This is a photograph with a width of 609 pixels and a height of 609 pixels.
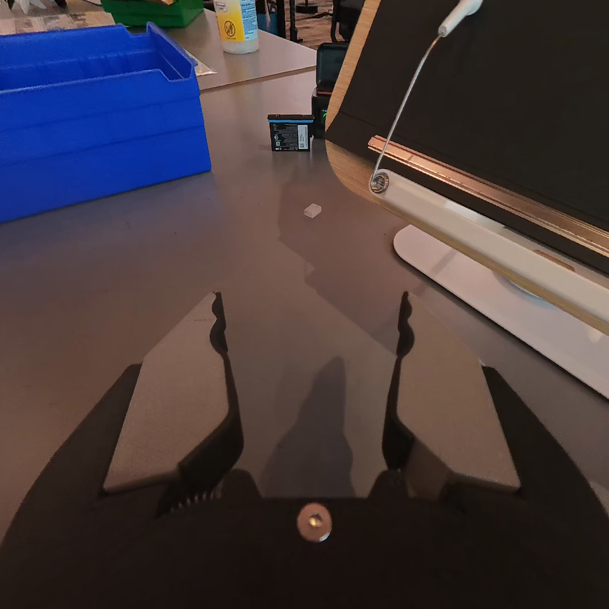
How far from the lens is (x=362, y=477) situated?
0.520ft

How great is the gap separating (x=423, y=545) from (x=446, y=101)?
19.6 centimetres

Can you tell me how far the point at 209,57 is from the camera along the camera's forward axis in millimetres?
675

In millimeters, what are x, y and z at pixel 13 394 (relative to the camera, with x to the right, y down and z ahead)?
(-189, 59, 195)

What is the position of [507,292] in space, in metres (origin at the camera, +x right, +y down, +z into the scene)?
(0.165, -0.009, 0.237)

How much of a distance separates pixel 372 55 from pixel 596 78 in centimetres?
11.6

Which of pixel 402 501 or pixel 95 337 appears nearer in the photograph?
pixel 402 501

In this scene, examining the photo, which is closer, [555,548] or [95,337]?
[555,548]

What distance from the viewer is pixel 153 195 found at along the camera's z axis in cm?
34.0

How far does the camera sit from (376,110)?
0.619 ft

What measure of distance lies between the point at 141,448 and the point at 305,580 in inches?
1.71

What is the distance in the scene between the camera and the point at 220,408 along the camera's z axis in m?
0.074

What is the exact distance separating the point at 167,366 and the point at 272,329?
137 millimetres

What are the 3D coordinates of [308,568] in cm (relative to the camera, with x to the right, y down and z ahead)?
(0.1, 4.0, 4.2)

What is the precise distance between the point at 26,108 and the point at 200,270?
0.612 ft

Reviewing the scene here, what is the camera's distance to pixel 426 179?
170 mm

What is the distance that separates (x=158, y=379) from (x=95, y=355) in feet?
0.555

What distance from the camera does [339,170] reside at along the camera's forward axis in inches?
8.41

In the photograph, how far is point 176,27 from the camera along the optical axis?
856mm

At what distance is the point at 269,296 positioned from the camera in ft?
0.800
